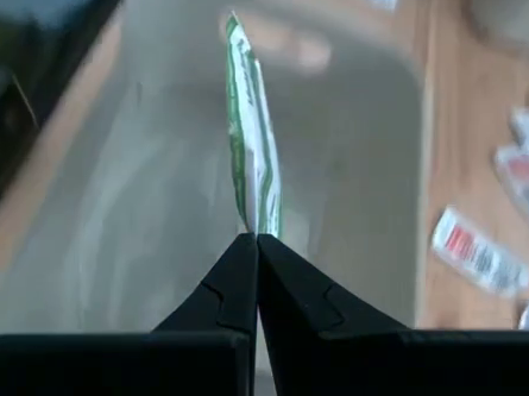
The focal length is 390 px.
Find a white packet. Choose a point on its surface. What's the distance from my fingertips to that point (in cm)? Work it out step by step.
Where the fingertips would meet: pixel (260, 246), depth ≈ 10.9 cm
White packet: pixel (482, 259), depth ≈ 24.0 cm
Ahead = object depth - fingertip depth = 24.0 - 10.9 = 13.1 cm
Right of the fingertips ≈ 15.2 cm
Down from the fingertips ≈ 3.1 cm
Straight-line distance = √(ahead² + right² + down²) = √(13.1² + 15.2² + 3.1²) = 20.3 cm
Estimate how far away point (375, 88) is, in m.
0.281
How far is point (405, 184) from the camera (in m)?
0.251
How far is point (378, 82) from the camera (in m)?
0.284
